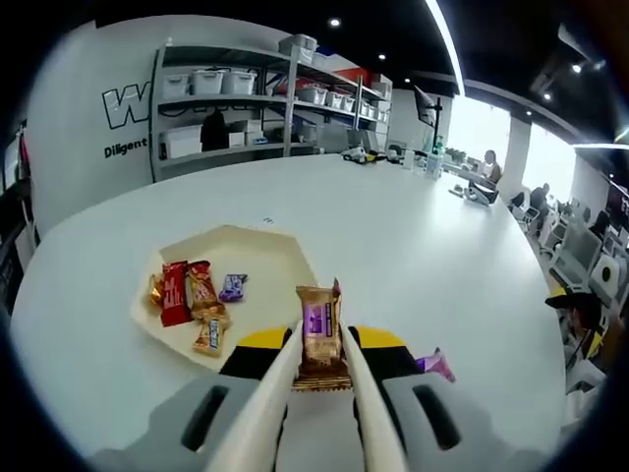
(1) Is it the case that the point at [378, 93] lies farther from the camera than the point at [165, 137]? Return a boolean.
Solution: true
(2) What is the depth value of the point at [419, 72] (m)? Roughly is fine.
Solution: approximately 3.3 metres
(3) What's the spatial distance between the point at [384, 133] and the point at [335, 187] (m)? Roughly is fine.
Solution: approximately 4.3 metres
